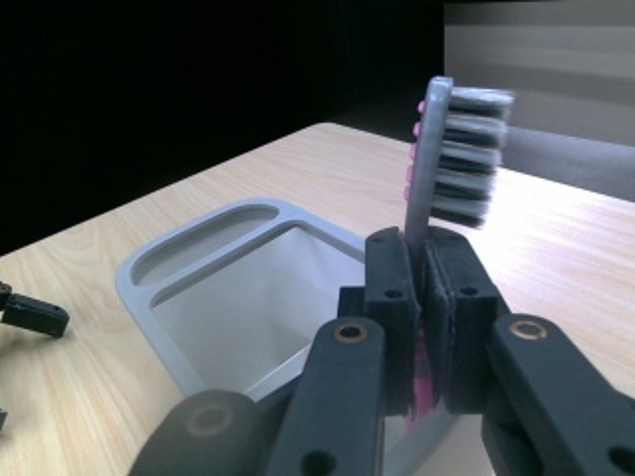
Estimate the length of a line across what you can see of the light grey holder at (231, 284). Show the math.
Actual span ≈ 7.7 cm
Edge pixels: (157, 351), (342, 230)
Apparent span = √((342 − 157)² + (351 − 230)²) = 221 px
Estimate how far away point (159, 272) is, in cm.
18.6
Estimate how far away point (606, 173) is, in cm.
168.1
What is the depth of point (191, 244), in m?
0.196
